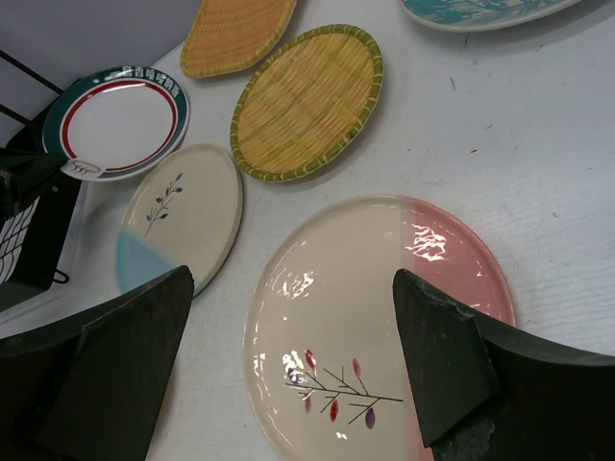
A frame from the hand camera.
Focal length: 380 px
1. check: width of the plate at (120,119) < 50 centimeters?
Yes
